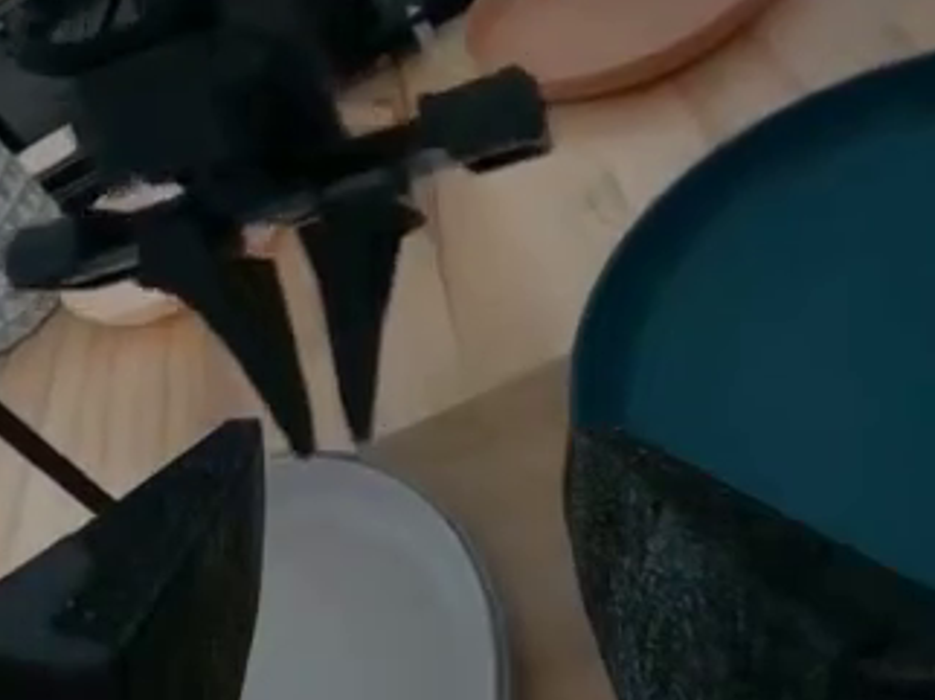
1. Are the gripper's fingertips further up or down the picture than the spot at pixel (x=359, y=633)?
Up.
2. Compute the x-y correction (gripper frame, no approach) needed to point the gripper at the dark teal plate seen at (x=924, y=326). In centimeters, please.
Right by 13.4 cm; down by 2.9 cm.
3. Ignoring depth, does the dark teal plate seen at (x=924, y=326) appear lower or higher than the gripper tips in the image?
Higher.
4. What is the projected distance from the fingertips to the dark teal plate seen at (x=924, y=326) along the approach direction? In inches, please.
4.8 in.
